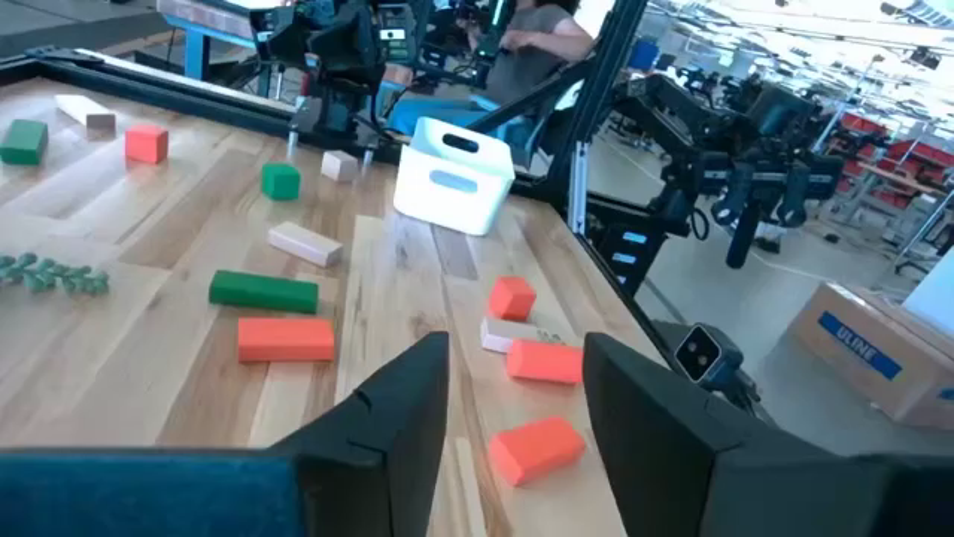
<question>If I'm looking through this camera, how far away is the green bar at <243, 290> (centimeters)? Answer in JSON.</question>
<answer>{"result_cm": 35.5}</answer>
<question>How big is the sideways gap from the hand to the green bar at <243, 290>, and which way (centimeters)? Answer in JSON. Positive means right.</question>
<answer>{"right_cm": -18.5}</answer>
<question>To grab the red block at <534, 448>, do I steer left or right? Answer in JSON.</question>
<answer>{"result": "right"}</answer>
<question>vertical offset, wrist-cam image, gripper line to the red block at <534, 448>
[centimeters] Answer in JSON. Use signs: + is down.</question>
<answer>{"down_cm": 15.5}</answer>
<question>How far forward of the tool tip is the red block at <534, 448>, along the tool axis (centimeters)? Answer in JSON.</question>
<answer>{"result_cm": 15.5}</answer>
